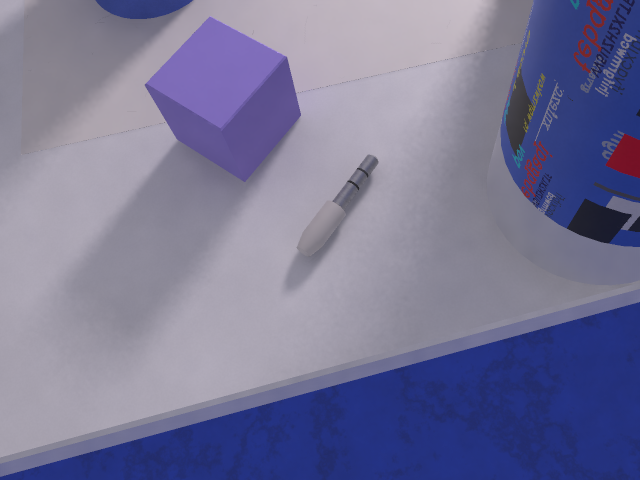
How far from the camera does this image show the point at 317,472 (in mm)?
1059

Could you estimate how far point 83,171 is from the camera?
11.75 inches

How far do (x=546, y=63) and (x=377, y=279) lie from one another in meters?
0.12

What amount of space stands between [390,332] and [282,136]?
10.7 cm

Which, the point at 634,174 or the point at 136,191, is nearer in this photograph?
the point at 634,174

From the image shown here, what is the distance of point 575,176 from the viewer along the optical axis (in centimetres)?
19.0

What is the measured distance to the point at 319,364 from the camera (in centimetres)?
24.8

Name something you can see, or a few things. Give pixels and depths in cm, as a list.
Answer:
- plug [334,210]: 26.3 cm

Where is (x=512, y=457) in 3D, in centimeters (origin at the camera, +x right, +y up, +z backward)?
(32.4, -36.7, -103.3)

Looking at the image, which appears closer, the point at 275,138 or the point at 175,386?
the point at 175,386

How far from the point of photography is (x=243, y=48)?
0.26 metres

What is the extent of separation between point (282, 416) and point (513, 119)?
3.188 ft

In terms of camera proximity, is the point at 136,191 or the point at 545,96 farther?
the point at 136,191

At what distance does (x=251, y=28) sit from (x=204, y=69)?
76 millimetres

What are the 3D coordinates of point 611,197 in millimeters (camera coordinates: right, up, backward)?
(89, 13, -188)

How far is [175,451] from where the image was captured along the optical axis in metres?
1.10

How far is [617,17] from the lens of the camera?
13.7 centimetres

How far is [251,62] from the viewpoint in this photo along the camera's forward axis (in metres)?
0.26
